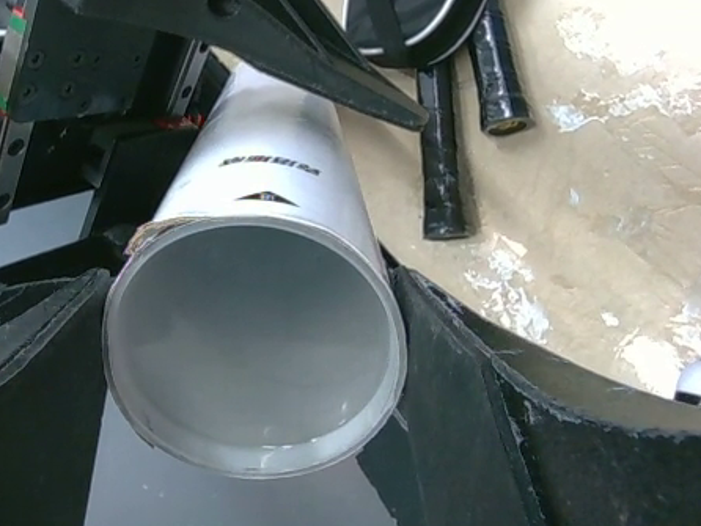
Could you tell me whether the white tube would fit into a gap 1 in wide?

No.

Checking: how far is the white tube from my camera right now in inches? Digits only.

5.7

